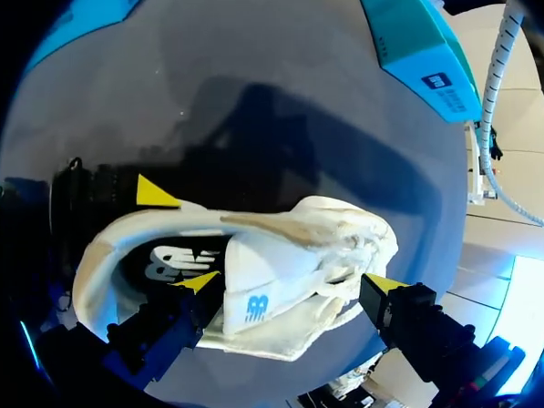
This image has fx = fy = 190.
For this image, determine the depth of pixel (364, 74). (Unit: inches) 8.6 inches
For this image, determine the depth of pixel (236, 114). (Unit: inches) 6.6 inches
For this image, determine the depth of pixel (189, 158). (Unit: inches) 6.3 inches
